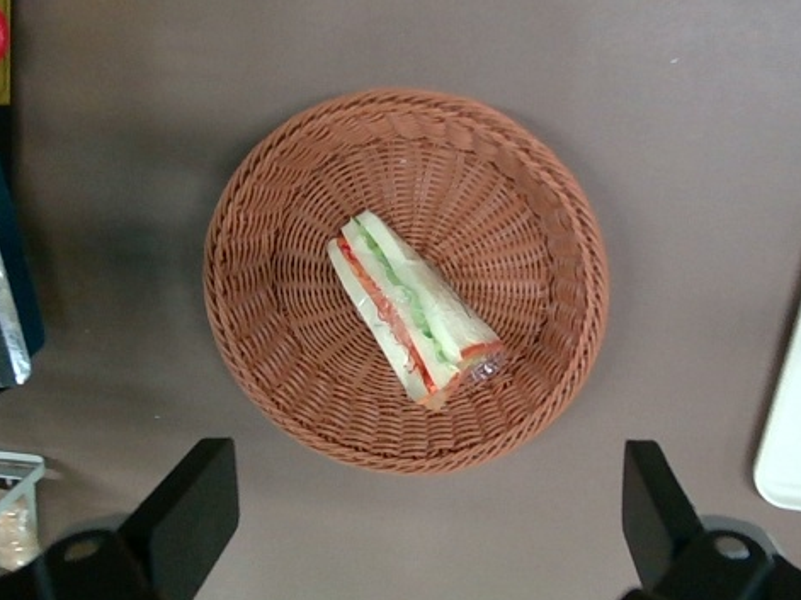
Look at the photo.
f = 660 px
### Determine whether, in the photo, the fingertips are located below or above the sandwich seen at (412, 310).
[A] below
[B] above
A

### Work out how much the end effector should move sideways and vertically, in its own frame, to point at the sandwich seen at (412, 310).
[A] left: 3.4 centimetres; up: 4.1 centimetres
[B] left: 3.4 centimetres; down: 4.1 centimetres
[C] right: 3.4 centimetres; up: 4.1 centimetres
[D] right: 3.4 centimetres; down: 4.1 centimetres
B

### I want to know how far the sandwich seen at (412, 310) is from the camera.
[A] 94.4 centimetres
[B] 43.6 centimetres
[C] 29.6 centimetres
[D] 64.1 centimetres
B

